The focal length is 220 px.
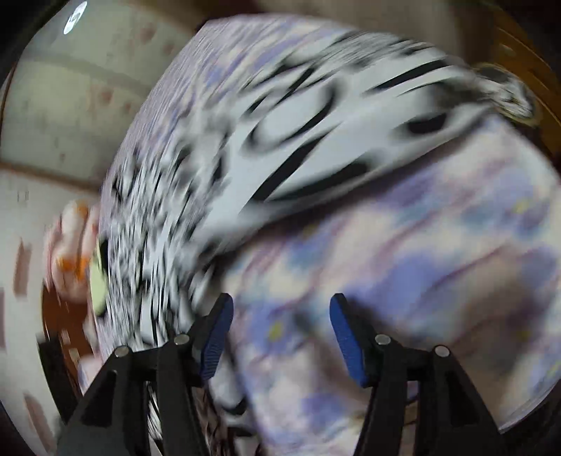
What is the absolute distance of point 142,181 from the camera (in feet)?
1.261

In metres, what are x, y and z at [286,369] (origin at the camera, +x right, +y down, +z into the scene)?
(0.003, 0.102, 0.150)

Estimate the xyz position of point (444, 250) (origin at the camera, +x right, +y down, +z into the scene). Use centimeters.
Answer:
(9.3, 0.5, 9.8)

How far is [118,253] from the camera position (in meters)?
0.473

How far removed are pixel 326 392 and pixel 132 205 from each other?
514 millimetres

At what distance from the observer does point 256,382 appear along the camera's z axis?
159 mm

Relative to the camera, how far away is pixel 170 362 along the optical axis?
6.0cm

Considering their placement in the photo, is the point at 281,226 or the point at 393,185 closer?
the point at 393,185

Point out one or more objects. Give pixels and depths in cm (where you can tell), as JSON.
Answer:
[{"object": "pale wall", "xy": [70, 122]}, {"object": "floral sheet", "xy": [420, 263], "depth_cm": 10.6}, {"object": "garment", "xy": [280, 140]}]

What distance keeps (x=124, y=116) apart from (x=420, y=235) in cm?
238.8

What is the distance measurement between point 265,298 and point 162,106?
0.667m

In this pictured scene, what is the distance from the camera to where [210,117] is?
219 mm

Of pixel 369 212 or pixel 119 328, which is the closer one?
pixel 369 212

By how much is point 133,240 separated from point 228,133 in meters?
0.357

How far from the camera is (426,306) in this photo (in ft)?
0.328

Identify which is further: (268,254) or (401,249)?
(268,254)

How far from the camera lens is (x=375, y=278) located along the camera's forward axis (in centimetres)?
12.1

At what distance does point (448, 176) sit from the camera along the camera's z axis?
0.093 meters
